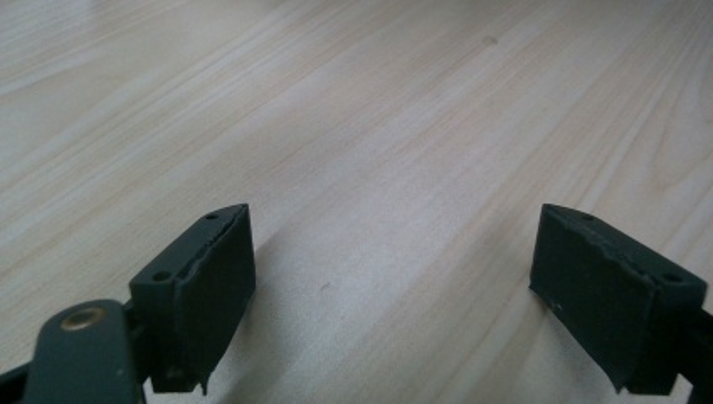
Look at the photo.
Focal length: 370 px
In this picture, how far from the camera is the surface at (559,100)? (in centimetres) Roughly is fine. 14 cm or so.
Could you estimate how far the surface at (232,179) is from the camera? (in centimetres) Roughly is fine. The depth is 12 cm.
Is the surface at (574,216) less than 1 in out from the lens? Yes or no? No.
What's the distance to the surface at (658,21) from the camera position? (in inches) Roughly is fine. Its depth is about 6 in.
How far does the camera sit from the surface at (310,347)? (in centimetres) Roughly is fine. Its depth is about 10 cm.
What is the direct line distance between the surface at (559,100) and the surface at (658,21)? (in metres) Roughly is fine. roughly 0.07 m
